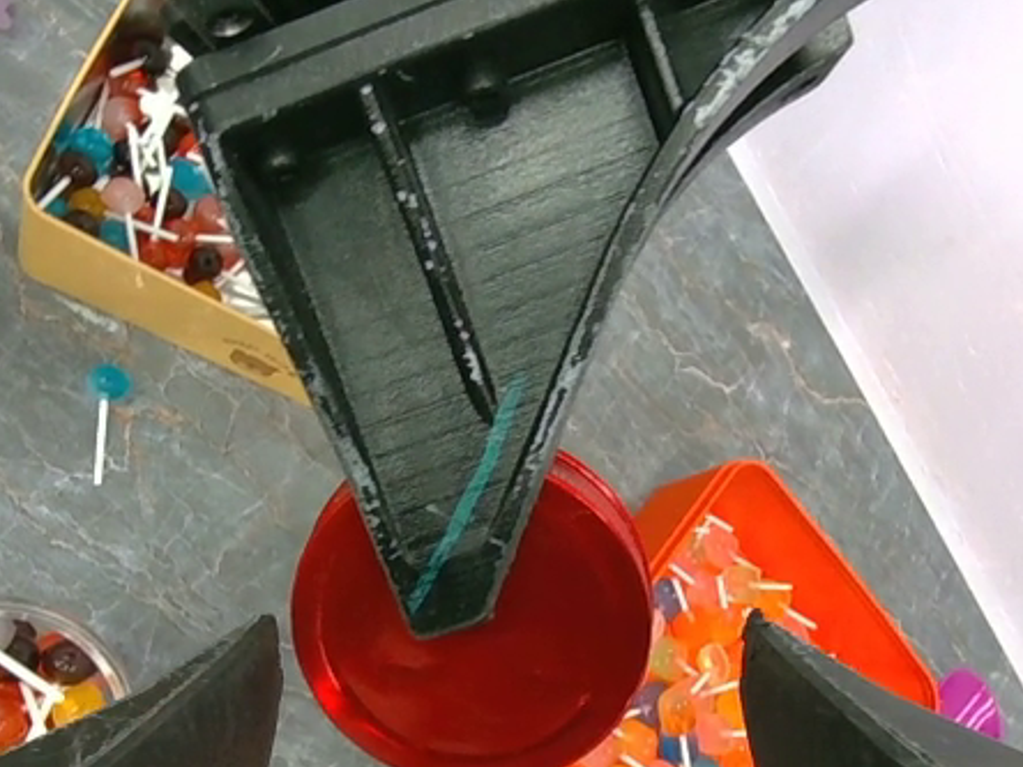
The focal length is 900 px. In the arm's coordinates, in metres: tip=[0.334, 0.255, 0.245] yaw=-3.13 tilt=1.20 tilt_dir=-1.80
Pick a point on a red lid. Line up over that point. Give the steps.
Red lid: pixel (503, 701)
Spot straight below the gripper: (503, 645)
Gap right in the image ≈ 0.004 m
Gap up in the image ≈ -0.009 m
Image right, in the arm's axes = (cos(yaw), sin(yaw)) = (cos(-3.13), sin(-3.13)) = (-1.000, -0.012)
Image up, in the arm's axes = (-sin(yaw), cos(yaw)) = (0.012, -1.000)
Move = gap right * image right + gap up * image up = 0.004 * (-1.000, -0.012) + (-0.009) * (0.012, -1.000) = (-0.004, 0.009) m
New position = tip + move = (0.334, 0.255) + (-0.004, 0.009) = (0.330, 0.264) m
Distance to move = sqrt((-0.004)^2 + 0.009^2) = 0.010 m
Lined up to begin with (within 0.02 m)? 0.010 < 0.02, so yes
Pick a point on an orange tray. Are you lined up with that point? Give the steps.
Orange tray: pixel (826, 583)
Spot straight below the gripper: (503, 645)
Gap right in the image ≈ 0.306 m
Gap up in the image ≈ 0.070 m
Image right, in the arm's axes = (cos(yaw), sin(yaw)) = (cos(-3.13), sin(-3.13)) = (-1.000, -0.012)
Image up, in the arm's axes = (-sin(yaw), cos(yaw)) = (0.012, -1.000)
Move = gap right * image right + gap up * image up = 0.306 * (-1.000, -0.012) + 0.070 * (0.012, -1.000) = (-0.305, -0.074) m
New position = tip + move = (0.334, 0.255) + (-0.305, -0.074) = (0.029, 0.181) m
Distance to move = sqrt((-0.305)^2 + (-0.074)^2) = 0.314 m
Lined up (within 0.02 m)? 0.314 >= 0.02, so no
